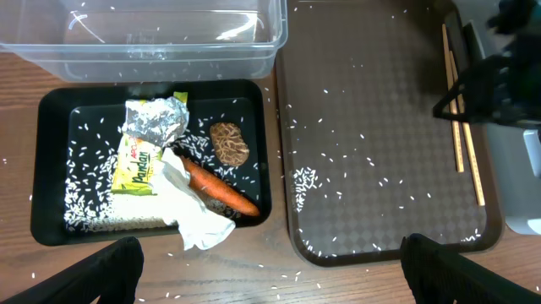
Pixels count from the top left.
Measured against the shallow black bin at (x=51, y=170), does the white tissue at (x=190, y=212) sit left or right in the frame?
Right.

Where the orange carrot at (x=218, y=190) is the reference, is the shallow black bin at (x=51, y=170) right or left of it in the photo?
Left.

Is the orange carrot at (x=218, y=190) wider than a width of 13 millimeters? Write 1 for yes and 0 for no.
1

